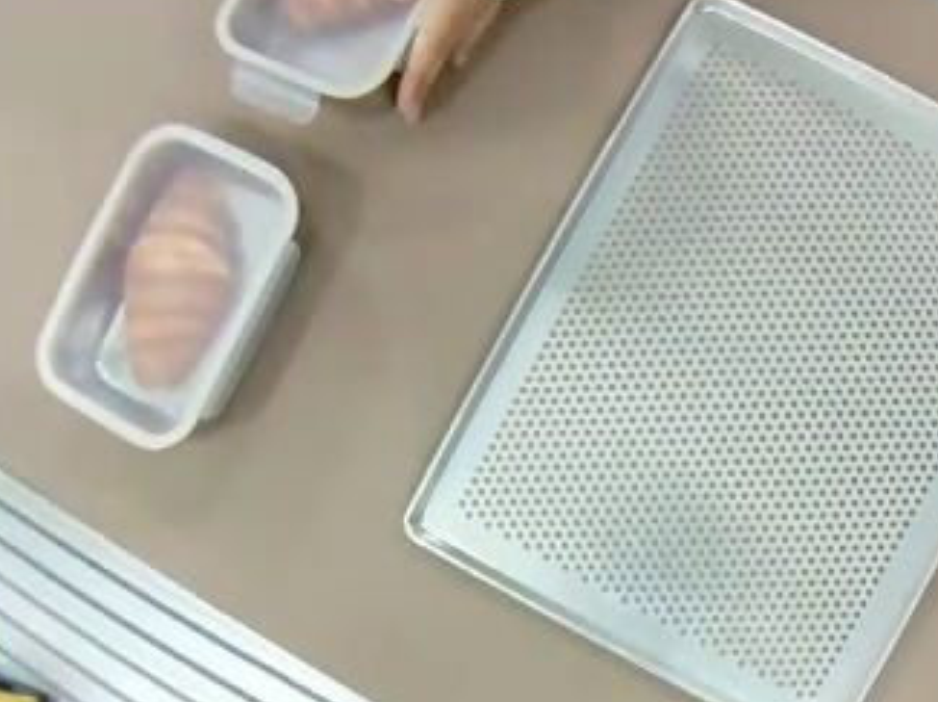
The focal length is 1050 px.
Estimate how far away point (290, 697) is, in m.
0.807
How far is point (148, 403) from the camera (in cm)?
65.7
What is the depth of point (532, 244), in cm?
65.2
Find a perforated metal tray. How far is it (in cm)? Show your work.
Location: (731, 426)
Endpoints: (611, 647), (913, 94)
Apparent size = sqrt((913 - 611)^2 + (647 - 94)^2) = 630 px
Actual size: about 40.7 cm
Depth = focal length * actual size / apparent size = 1050 * 40.7 / 630 = 67.8 cm
